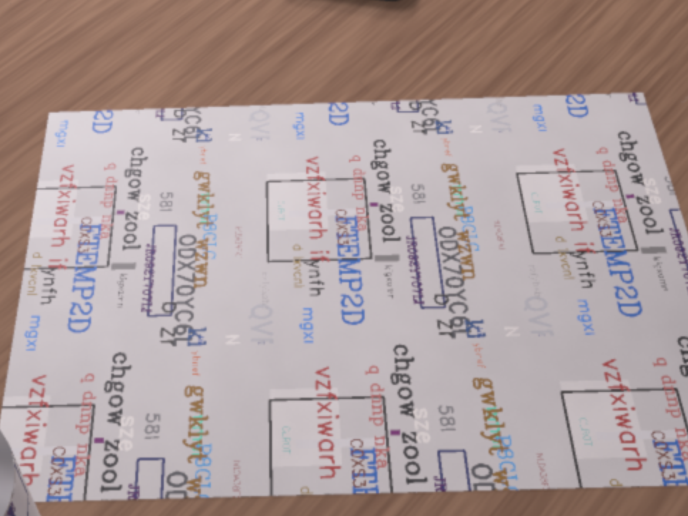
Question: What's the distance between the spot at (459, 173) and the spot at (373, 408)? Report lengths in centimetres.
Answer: Approx. 13 centimetres

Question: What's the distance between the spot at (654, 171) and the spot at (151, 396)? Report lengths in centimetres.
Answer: Approx. 26 centimetres

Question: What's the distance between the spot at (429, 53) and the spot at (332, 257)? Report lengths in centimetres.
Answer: Approx. 14 centimetres

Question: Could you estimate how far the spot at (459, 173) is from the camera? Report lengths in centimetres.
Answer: Approx. 54 centimetres

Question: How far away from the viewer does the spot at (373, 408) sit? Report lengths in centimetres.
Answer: Approx. 46 centimetres

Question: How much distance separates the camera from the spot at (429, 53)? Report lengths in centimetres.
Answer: Approx. 59 centimetres

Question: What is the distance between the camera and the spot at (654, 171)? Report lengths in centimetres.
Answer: Approx. 54 centimetres

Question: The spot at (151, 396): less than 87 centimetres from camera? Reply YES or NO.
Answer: YES

